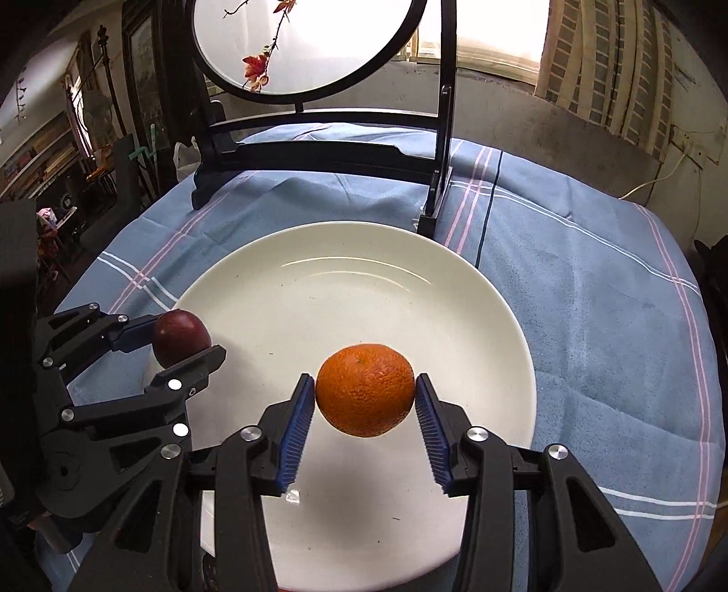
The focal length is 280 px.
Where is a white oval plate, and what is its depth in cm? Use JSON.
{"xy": [365, 518], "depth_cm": 12.2}
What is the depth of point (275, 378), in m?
0.178
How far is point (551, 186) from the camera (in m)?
0.333
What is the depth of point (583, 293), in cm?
21.4
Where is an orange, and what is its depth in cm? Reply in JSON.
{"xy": [365, 385], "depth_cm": 10.5}
